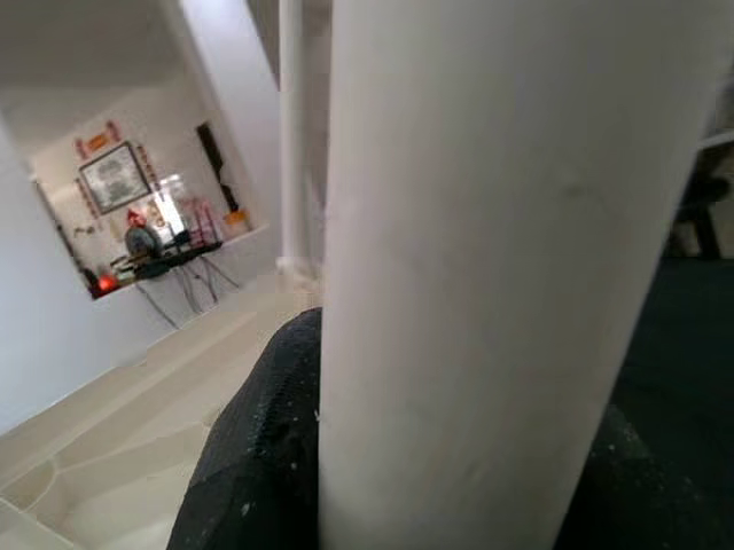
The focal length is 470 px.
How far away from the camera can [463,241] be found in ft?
0.166

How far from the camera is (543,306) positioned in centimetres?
5.2

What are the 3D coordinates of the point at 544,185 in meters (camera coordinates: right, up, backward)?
(0.018, 0.009, -0.048)

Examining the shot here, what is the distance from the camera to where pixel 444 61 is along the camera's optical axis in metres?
0.046

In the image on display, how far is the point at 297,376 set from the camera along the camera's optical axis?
67 millimetres

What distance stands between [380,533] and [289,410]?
0.019 metres

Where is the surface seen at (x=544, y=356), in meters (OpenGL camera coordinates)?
(0.021, -0.010, -0.055)

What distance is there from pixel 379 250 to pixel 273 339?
0.031m

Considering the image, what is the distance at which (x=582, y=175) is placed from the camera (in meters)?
0.048

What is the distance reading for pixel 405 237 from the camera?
0.171ft

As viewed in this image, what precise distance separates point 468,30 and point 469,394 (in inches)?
1.56

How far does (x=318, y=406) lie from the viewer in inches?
2.50

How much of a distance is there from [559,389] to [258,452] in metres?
0.038

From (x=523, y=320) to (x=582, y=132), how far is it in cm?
2.1

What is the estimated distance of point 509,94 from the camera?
45 mm

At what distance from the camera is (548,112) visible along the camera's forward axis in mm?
46

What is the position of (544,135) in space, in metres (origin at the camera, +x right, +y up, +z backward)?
(0.018, 0.013, -0.046)
